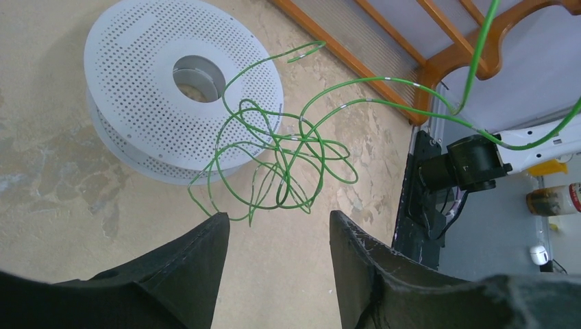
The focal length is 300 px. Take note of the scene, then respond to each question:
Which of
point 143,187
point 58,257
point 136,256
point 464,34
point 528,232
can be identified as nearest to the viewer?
point 58,257

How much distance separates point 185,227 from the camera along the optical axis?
319mm

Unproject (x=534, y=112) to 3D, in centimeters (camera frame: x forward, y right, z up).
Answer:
(70.6, 58.1, 13.4)

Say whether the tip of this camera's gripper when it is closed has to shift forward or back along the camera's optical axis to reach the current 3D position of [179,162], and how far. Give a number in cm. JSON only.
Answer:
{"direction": "forward", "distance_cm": 12.1}

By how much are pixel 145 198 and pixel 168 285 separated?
0.867ft

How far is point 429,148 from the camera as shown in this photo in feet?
1.978

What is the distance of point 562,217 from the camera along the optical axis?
0.839m

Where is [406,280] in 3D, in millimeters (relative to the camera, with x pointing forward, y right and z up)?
(69, 26, -27)

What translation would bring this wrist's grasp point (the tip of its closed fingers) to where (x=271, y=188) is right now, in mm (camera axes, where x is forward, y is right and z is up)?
(244, -23, -3)

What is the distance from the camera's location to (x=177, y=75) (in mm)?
320

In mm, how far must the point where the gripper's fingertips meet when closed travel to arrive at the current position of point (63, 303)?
108

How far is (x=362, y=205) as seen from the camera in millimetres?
474

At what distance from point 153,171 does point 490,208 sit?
729mm

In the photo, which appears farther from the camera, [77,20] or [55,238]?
[77,20]

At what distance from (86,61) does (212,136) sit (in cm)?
12.1

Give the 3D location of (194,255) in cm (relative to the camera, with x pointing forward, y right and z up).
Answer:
(9.2, -3.1, -2.8)

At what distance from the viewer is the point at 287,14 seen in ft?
1.637

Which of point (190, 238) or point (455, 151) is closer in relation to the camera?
point (190, 238)

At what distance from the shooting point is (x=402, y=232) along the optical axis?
19.83 inches

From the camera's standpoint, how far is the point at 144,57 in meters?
0.278

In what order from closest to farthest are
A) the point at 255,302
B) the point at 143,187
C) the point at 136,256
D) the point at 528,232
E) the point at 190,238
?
the point at 190,238, the point at 136,256, the point at 143,187, the point at 255,302, the point at 528,232

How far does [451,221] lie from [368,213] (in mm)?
208

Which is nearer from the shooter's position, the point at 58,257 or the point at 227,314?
the point at 58,257

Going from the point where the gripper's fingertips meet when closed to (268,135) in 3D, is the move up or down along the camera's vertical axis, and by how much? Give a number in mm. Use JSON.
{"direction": "up", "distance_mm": 61}

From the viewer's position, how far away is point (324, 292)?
15.43 inches

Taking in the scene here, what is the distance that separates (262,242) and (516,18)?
1.882ft

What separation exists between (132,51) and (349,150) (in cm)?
33.7
